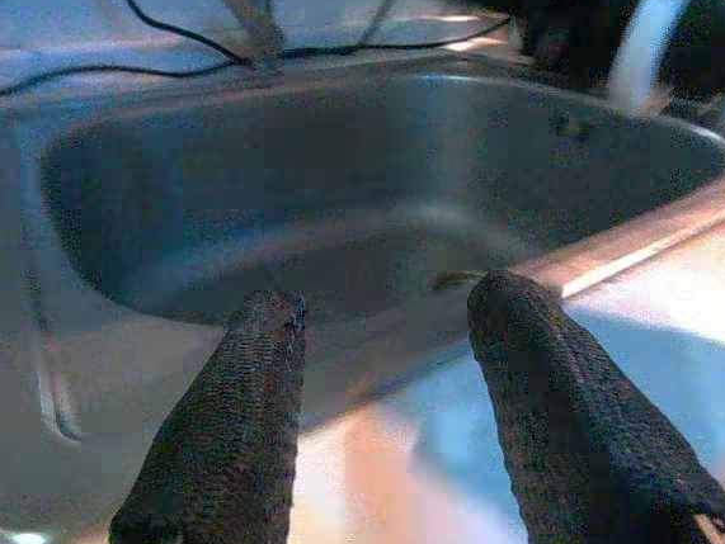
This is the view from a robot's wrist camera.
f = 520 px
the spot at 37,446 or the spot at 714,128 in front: spot at 37,446
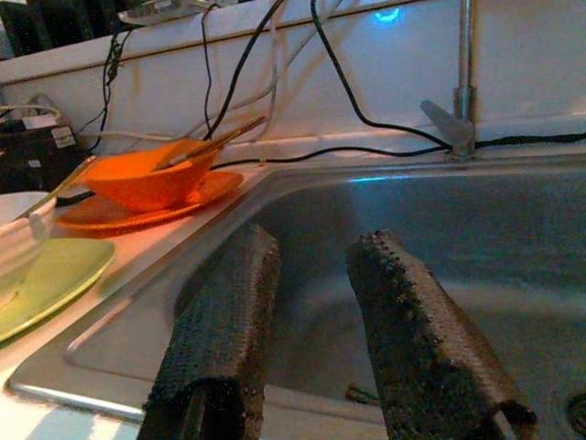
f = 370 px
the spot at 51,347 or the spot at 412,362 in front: spot at 412,362
